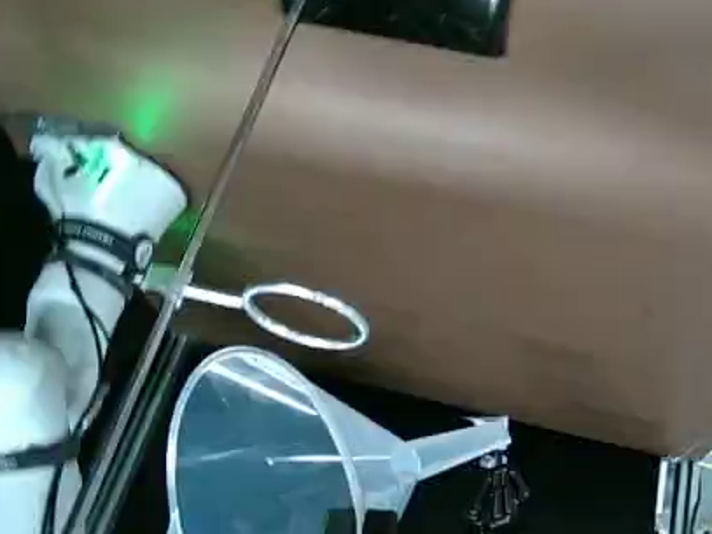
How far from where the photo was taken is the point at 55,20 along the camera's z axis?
0.772 metres

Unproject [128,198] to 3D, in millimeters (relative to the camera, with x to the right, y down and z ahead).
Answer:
(-303, -89, 940)

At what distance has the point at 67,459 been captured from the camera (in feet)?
2.646

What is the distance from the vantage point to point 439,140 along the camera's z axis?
747 millimetres

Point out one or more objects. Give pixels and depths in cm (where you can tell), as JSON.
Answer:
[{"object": "funnel", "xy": [259, 475], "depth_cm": 22.1}, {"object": "ring", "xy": [307, 319]}]

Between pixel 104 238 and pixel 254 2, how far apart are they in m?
0.401

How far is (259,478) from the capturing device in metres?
0.221

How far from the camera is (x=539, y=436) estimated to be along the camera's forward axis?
4.668ft

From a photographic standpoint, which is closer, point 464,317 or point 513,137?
point 513,137

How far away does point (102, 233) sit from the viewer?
35.97 inches

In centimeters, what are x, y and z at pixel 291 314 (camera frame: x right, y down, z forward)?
(-11.9, 9.0, 128.1)

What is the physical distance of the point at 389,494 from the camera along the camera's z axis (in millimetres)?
175

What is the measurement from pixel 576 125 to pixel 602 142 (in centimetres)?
3.5

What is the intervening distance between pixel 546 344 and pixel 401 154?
0.468 metres

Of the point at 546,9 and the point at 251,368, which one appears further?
the point at 546,9

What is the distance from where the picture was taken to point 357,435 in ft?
0.589

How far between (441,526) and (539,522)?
8.01 inches

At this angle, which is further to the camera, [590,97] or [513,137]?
[513,137]
